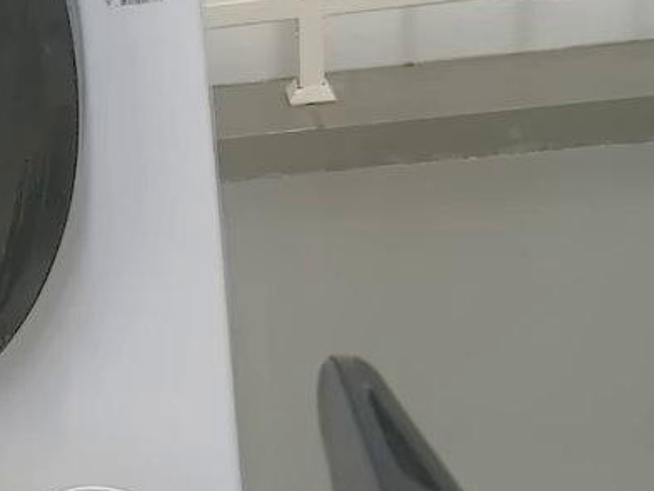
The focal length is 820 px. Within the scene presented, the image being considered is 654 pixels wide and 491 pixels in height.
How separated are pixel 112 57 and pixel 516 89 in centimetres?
98.3

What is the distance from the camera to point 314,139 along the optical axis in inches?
47.90

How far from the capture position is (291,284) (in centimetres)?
97.8

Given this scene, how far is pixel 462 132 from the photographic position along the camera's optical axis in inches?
49.02

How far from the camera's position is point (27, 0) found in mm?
329

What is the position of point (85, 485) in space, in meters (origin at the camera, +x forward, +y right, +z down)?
(0.529, -0.158, 0.161)

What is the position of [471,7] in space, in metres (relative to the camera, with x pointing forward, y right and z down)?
(1.364, 0.217, -0.369)

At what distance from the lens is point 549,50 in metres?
1.41

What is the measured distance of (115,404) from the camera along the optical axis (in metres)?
0.50

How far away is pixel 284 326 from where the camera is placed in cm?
90.3

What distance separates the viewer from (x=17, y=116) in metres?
0.35

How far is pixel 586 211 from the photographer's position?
1.11m

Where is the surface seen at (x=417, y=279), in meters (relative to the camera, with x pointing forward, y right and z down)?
(0.982, 0.098, 0.040)

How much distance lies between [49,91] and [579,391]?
0.61 meters
